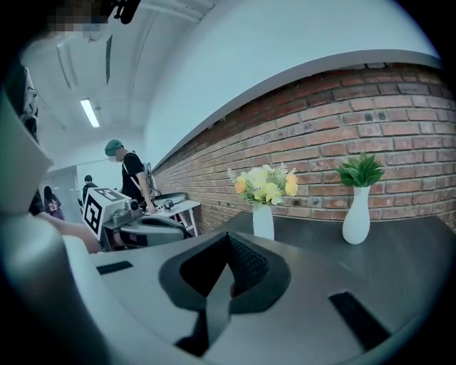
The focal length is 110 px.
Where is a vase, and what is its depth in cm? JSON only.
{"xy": [263, 222], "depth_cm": 33.5}
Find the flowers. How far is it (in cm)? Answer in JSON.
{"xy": [266, 184], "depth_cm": 29.2}
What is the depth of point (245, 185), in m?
0.306
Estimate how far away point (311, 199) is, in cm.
44.5
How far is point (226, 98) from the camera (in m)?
0.509
